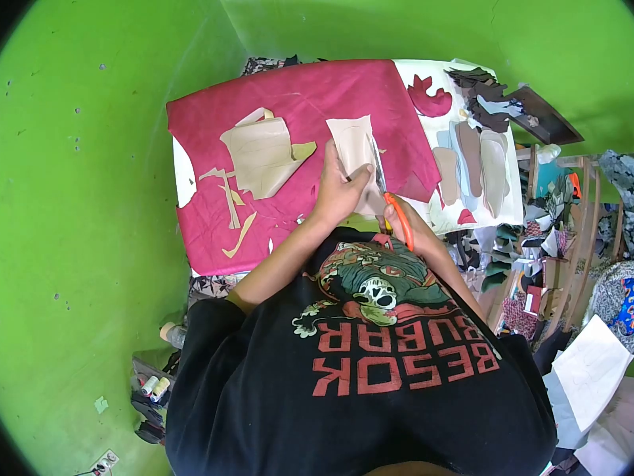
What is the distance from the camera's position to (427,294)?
264mm

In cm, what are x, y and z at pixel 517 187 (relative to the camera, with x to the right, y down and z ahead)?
(71.9, -18.1, 64.5)

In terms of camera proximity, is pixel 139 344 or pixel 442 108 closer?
pixel 442 108

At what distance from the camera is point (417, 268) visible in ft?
1.04

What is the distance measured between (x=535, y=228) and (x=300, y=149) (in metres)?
1.02

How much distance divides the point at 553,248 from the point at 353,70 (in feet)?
3.73

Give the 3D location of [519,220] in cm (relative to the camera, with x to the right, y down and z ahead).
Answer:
(74.0, -6.4, 66.6)

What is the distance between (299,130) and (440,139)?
43.9cm

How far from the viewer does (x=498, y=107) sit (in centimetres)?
56.2

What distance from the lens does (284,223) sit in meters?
0.70

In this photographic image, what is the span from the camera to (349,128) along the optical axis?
368 mm

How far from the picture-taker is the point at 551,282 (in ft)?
2.27

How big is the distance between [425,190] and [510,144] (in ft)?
1.39

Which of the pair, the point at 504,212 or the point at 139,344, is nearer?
the point at 504,212

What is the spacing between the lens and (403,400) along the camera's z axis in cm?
14.8

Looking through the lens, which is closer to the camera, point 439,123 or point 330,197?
point 330,197

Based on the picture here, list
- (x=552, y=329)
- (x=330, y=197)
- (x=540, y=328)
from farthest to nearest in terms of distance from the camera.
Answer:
(x=540, y=328) → (x=552, y=329) → (x=330, y=197)

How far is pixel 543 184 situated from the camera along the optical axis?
75.4cm

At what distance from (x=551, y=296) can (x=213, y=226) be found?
4.856 ft

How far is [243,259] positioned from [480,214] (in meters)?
0.78

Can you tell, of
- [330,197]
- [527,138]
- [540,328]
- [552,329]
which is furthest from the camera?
[527,138]

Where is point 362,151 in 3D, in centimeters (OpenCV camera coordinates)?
(7.5, -14.2, 38.1)

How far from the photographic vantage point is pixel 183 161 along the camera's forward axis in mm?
663
